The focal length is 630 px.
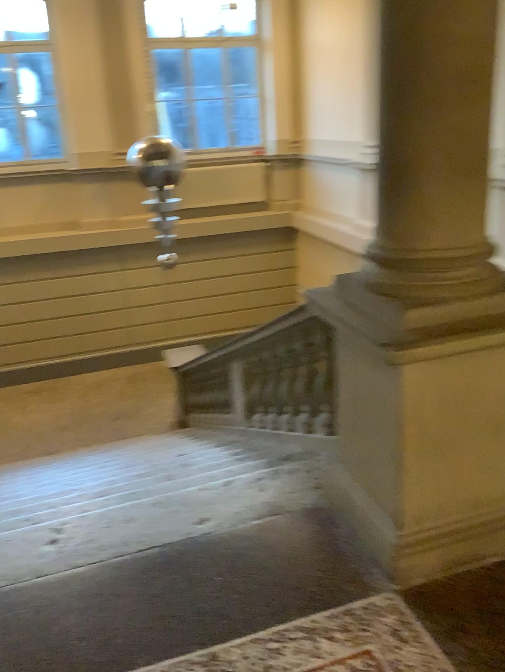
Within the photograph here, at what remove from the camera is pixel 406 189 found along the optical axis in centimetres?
189

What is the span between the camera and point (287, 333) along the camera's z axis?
332 centimetres

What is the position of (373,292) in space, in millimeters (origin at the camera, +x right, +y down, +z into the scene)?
(387, -139, 1996)

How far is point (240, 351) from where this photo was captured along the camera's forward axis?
13.1 feet

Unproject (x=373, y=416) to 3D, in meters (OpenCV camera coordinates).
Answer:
(0.40, 0.27, 2.07)

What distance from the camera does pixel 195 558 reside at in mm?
2341

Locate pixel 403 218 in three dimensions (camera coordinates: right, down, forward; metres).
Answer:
(0.47, -0.36, 1.92)

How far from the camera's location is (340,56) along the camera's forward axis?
1936 mm

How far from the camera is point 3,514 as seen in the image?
3.01m

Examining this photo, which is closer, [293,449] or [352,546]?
[352,546]

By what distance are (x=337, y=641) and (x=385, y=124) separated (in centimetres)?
157

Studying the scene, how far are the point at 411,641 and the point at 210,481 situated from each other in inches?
48.7

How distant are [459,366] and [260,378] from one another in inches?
79.8

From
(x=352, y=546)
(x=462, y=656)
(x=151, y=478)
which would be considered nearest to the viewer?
(x=462, y=656)

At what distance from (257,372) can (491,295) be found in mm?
2165

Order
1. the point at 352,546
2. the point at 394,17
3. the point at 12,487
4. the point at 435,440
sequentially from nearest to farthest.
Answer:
1. the point at 394,17
2. the point at 435,440
3. the point at 352,546
4. the point at 12,487

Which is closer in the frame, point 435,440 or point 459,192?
point 459,192

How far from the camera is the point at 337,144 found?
6.69 feet

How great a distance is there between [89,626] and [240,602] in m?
0.49

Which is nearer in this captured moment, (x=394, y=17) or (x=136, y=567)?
(x=394, y=17)

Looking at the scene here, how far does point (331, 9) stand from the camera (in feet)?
6.51

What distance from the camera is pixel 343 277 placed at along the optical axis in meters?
2.13

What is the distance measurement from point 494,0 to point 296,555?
1.94 meters
